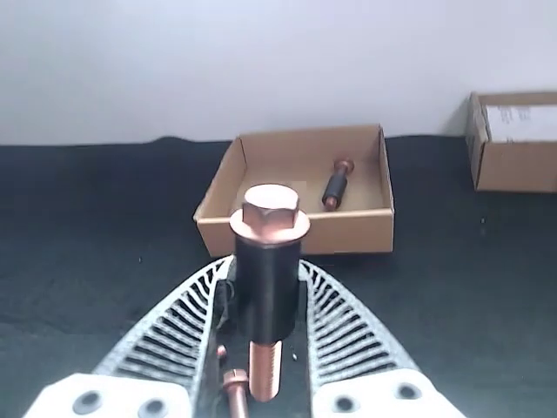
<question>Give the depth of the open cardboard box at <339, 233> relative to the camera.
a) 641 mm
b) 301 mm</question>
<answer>b</answer>
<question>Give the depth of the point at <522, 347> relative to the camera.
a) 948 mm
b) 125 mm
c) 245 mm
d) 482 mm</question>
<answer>c</answer>
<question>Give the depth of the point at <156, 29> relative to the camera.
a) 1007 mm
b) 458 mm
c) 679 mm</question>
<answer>b</answer>
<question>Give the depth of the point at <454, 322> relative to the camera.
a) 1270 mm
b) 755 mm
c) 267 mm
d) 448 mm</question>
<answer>c</answer>
